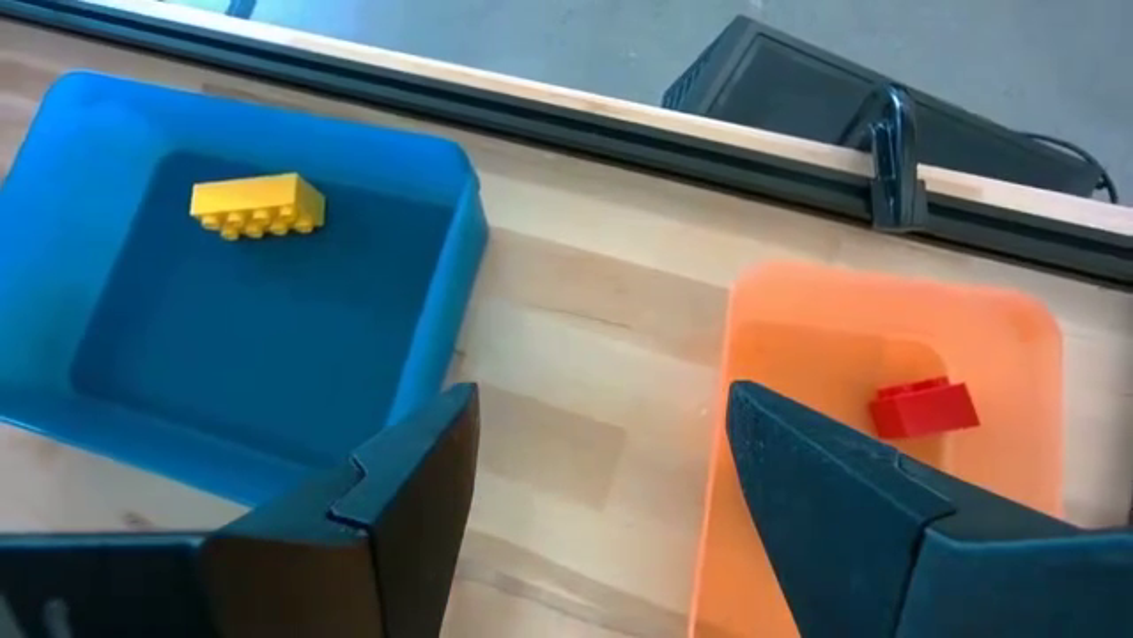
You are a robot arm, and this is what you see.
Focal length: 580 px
> If this photo were flipped top-to-bottom, on which side of centre would the orange tray at (886, 337) be: left or right? Answer in JSON.
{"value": "right"}
> Would pulling the yellow block at (257, 202) to the left bring it closer to the centre of the photo? Answer in JSON.
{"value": "no"}
